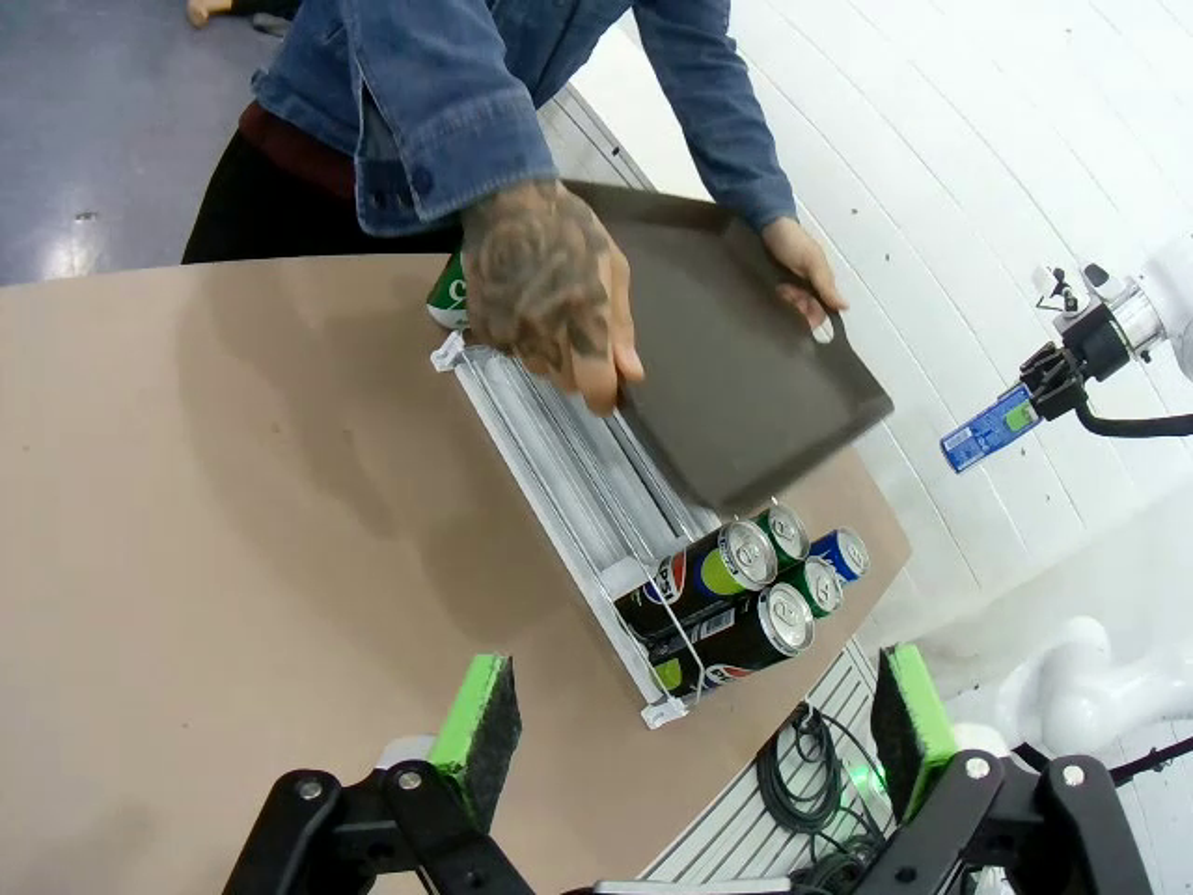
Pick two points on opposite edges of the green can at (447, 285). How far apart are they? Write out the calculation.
Physical span ≈ 6.2 cm
Opposite edges: (447, 261), (447, 327)
Span in pixels = 327 - 261 = 66 px
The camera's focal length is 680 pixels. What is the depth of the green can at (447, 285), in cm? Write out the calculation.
Depth = focal length * physical span / span in pixels = 680 * 6.2 / 66 = 63.9 cm
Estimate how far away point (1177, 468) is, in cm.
132.0
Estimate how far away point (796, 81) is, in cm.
187.1
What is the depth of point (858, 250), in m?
1.891
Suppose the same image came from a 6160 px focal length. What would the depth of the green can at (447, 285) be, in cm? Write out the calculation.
Depth = focal length * physical span / span in pixels = 6160 * 6.2 / 66 = 578.7 cm
